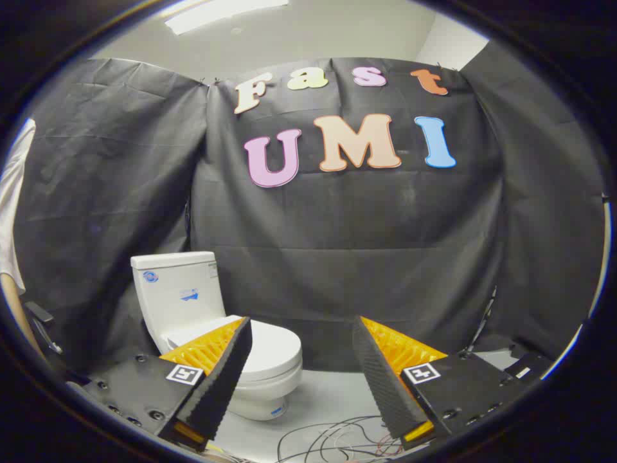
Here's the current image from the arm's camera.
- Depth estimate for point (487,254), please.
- approximately 68.0 cm
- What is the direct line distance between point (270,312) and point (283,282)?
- approximately 19.2 cm
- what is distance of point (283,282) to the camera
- approximately 92.4 cm
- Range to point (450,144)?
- approximately 70.1 cm
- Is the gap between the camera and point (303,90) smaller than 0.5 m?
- nope
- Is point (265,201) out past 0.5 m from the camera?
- yep
